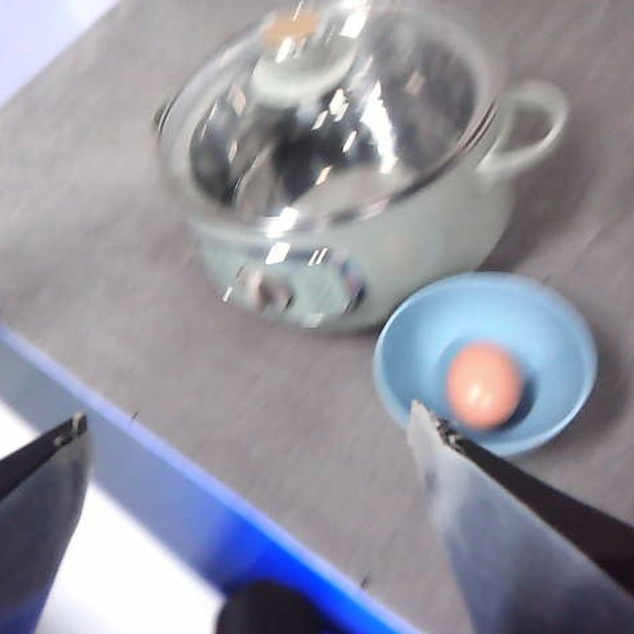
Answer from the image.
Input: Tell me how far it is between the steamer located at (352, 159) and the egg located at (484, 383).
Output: 22.9 centimetres
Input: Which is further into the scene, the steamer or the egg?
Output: the steamer
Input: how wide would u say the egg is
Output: 4.5 centimetres
